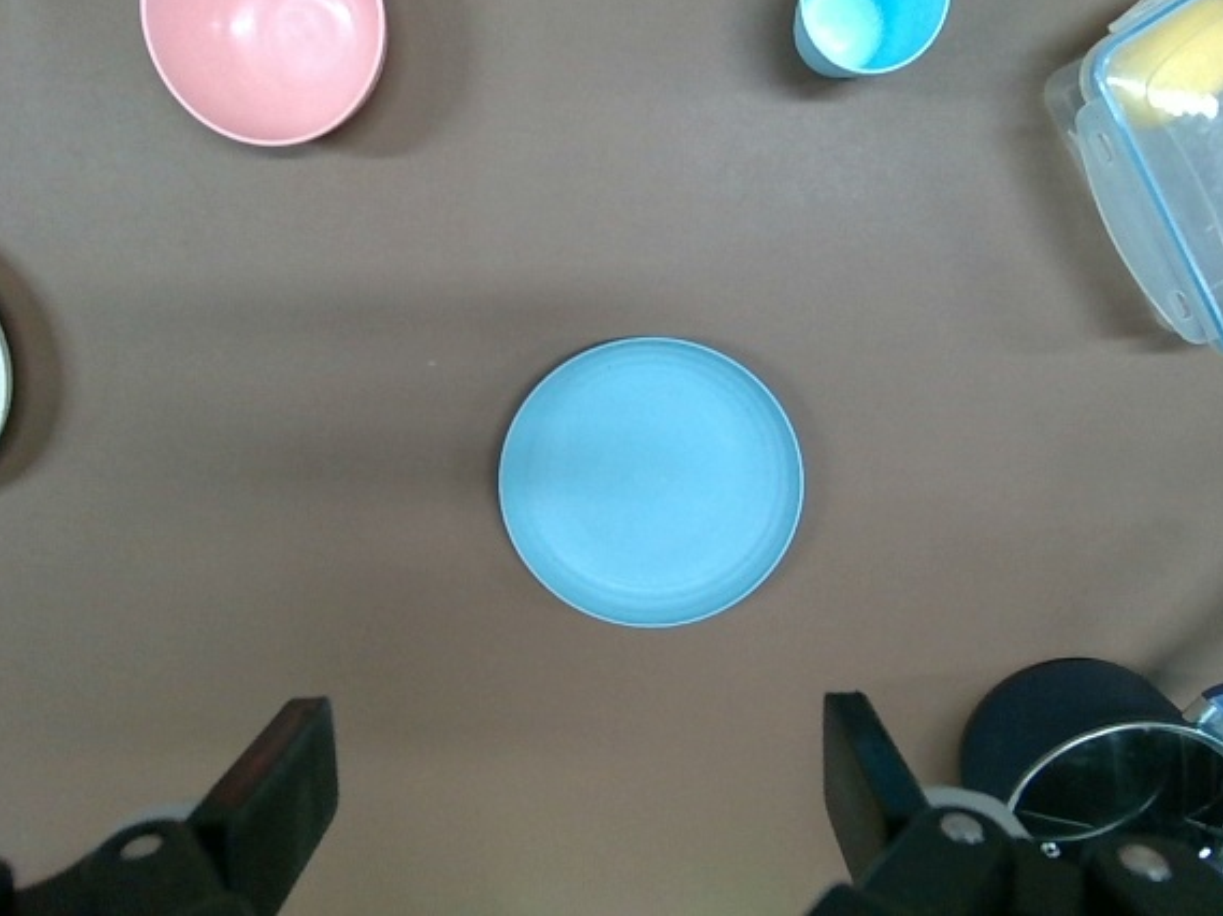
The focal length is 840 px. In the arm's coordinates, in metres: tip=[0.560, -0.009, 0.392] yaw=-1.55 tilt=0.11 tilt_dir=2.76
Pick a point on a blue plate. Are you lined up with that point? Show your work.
Blue plate: at (654, 465)
Spot straight below the gripper: (639, 367)
Gap right in the image ≈ 0.010 m
Gap up in the image ≈ -0.068 m
Image right, in the arm's axes = (cos(yaw), sin(yaw)) = (cos(-1.55), sin(-1.55)) = (0.021, -1.000)
Image up, in the arm's axes = (-sin(yaw), cos(yaw)) = (1.000, 0.021)
Move = gap right · image right + gap up · image up = 0.010 · (0.021, -1.000) + (-0.068) · (1.000, 0.021) = (-0.068, -0.011) m
Target = tip + move = (0.560, -0.009) + (-0.068, -0.011) = (0.492, -0.020) m
Length of the move = √((-0.068)² + (-0.011)²) = 0.069 m
Lined up (within 0.02 m)? 0.069 ≥ 0.02, so no
